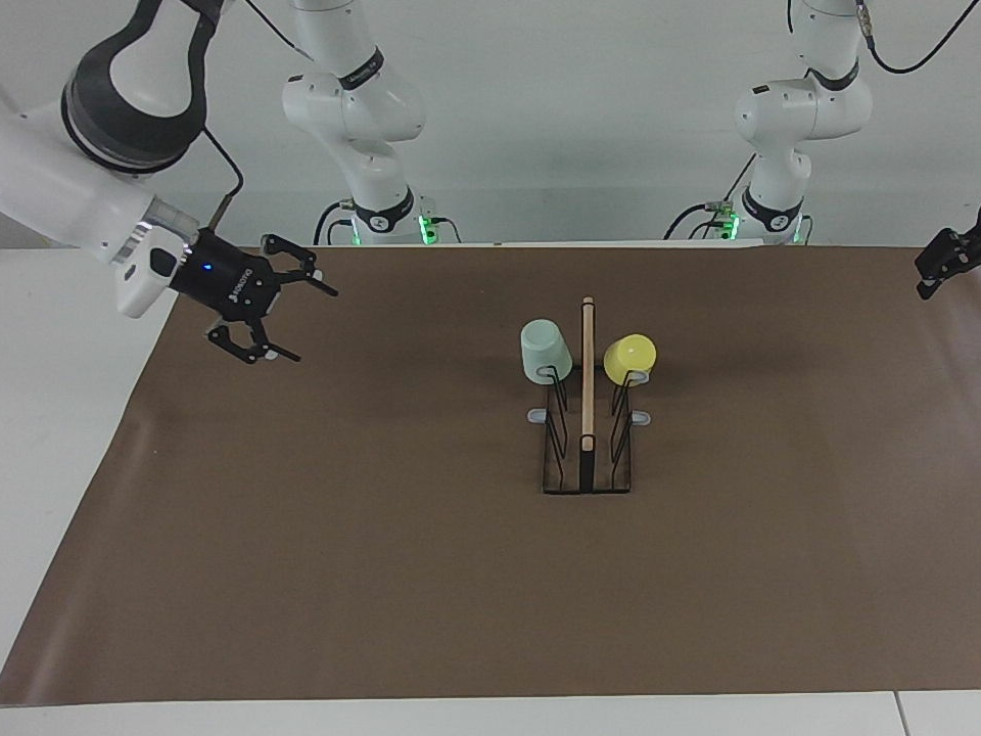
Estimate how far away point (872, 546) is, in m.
0.899
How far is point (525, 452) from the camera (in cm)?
98.2
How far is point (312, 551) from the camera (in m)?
0.884
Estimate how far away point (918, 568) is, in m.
0.884
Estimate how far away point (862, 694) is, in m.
0.790
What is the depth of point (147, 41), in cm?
57.1
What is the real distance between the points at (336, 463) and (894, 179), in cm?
179.0
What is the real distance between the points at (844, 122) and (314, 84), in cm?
93.7
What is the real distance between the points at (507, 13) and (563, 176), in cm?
48.1
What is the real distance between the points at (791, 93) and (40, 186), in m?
1.063
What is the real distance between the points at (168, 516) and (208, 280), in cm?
43.9
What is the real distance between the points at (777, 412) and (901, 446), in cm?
19.7
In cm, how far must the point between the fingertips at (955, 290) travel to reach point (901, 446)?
31.3
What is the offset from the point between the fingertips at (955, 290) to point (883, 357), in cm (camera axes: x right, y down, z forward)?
6.4, 7.7, 32.2
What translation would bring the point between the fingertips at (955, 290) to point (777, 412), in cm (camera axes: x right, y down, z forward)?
-14.3, 16.9, 25.7
